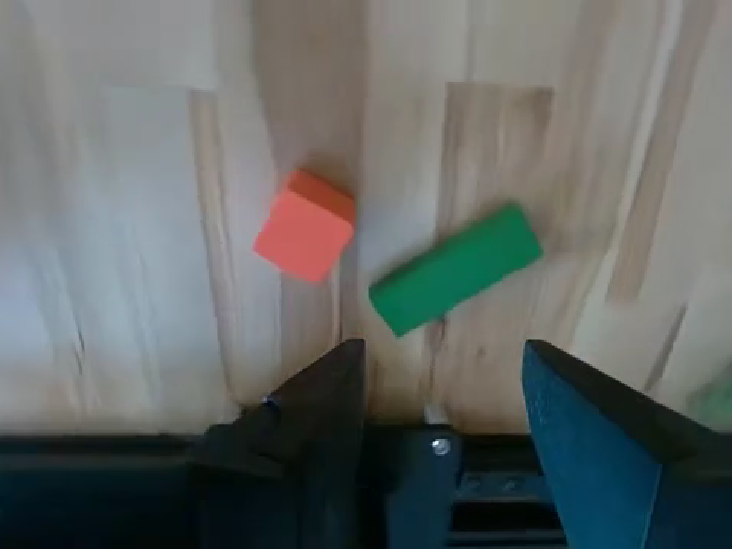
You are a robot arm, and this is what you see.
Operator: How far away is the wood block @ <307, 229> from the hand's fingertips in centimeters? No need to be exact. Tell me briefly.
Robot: About 10 cm.
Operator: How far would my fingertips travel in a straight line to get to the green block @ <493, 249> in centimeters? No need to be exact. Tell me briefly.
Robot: It's 11 cm.
